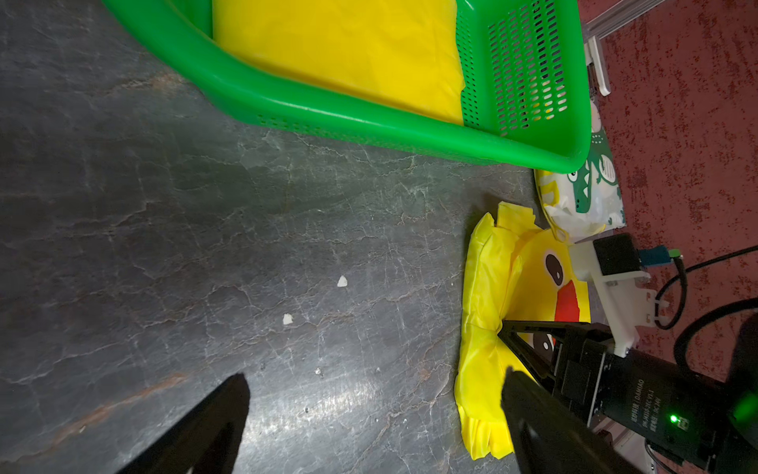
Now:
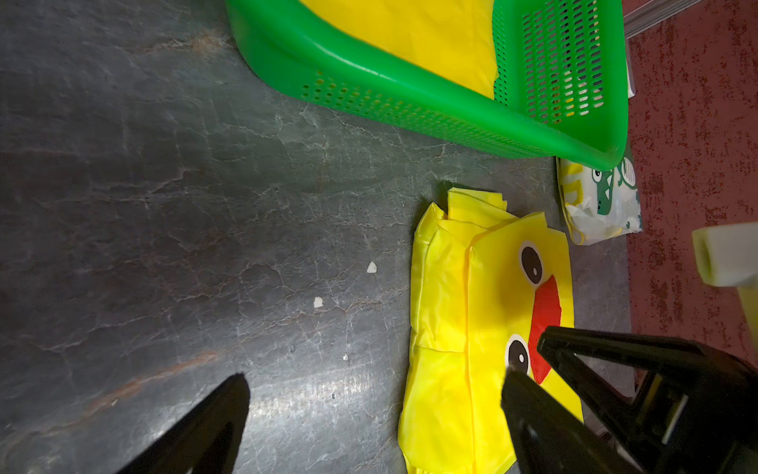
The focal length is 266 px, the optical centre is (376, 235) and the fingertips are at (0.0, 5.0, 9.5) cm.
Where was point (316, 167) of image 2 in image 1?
[280, 189]
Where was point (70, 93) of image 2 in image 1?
[32, 139]
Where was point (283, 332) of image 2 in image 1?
[252, 350]
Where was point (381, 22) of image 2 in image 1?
[337, 46]
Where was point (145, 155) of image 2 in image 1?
[108, 191]
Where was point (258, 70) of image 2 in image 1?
[216, 104]
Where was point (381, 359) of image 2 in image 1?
[355, 371]
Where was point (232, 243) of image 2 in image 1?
[197, 268]
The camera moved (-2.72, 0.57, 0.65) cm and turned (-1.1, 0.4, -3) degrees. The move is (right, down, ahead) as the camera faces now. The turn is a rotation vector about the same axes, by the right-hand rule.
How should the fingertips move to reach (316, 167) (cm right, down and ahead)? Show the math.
Same point in image 1: (280, 189)
Lens distortion: small
Corrected for the turn = (280, 189) rotated by (1.1, -0.4, 3) degrees = (280, 179)
Disparity in x = 280 - 316 = -36 px
Pixels from centre = 280 - 376 = -96 px
Depth = (focal length * move right - pixels from centre * move ahead) / disparity = (266 * (-2.72) - (-96) * 0.65) / (-36) = (-723.52 - (-62.4)) / (-36) = -661.12 / (-36) = 18.4 cm
Right of the camera: about -4.2 cm
Down from the camera: about -4.4 cm
From the fingertips = (right, down, depth) - fingertips = (-4.2, -4.4, 18.4) - (0.0, 5.0, 9.5) = (-4.2, -9.4, 8.9) cm
Between the fingers? no
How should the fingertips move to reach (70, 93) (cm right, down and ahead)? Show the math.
Same point in image 1: (32, 139)
Lens distortion: small
Corrected for the turn = (32, 139) rotated by (1.1, -0.4, 3) degrees = (30, 114)
Disparity in x = 30 - 70 = -40 px
Pixels from centre = 30 - 376 = -346 px
Depth = (focal length * move right - pixels from centre * move ahead) / disparity = (266 * (-2.72) - (-346) * 0.65) / (-40) = (-723.52 - (-224.9)) / (-40) = -498.62 / (-40) = 12.5 cm
Right of the camera: about -14.5 cm
Down from the camera: about -6.3 cm
From the fingertips = (right, down, depth) - fingertips = (-14.5, -6.3, 12.5) - (0.0, 5.0, 9.5) = (-14.5, -11.3, 3.0) cm
Between the fingers? no
